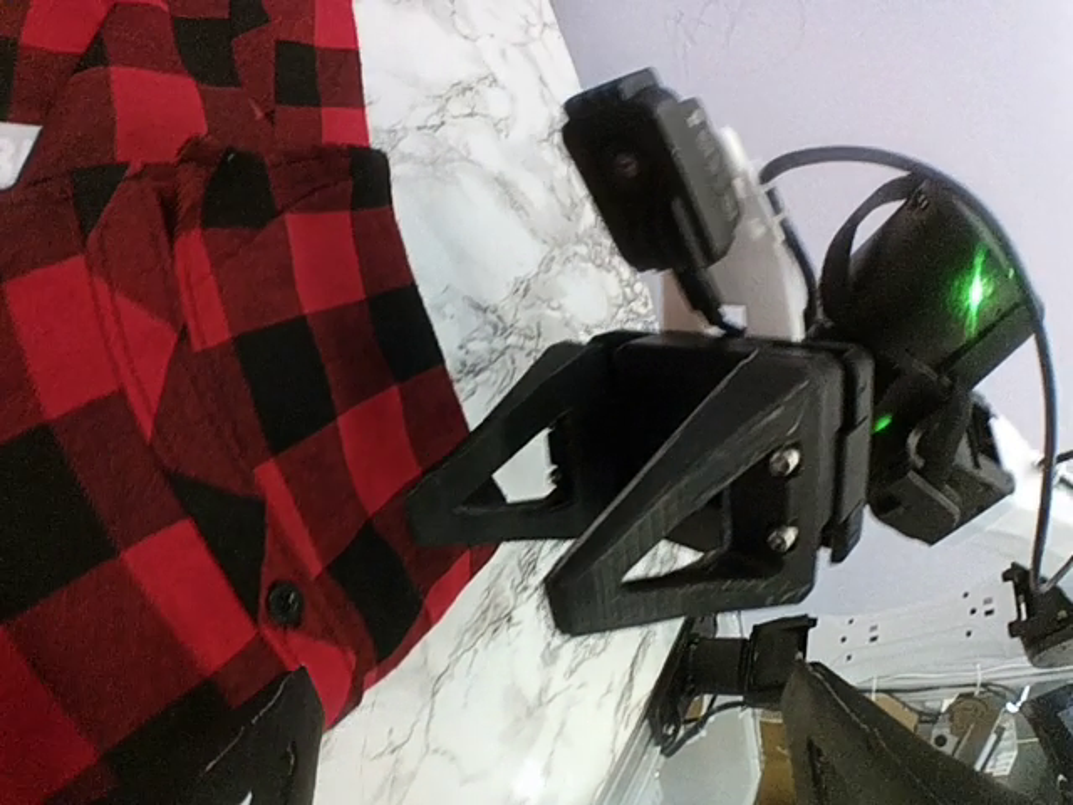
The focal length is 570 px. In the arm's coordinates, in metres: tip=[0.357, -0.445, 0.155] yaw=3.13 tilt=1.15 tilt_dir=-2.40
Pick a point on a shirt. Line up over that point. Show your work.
Shirt: pixel (168, 334)
Where the gripper would land: (272, 643)
Error right in the image ~ -0.038 m
Error up in the image ~ 0.085 m
Image right, in the arm's axes = (cos(yaw), sin(yaw)) = (cos(3.13), sin(3.13)) = (-1.000, 0.012)
Image up, in the arm's axes = (-sin(yaw), cos(yaw)) = (-0.012, -1.000)
Move = error right * image right + error up * image up = -0.038 * (-1.000, 0.012) + 0.085 * (-0.012, -1.000) = (0.037, -0.085) m
Target = tip + move = (0.357, -0.445) + (0.037, -0.085) = (0.394, -0.530) m
Distance to move = sqrt(0.037**2 + (-0.085)**2) = 0.093 m
Lined up before moving (within 0.02 m)? 0.093 >= 0.02, so no
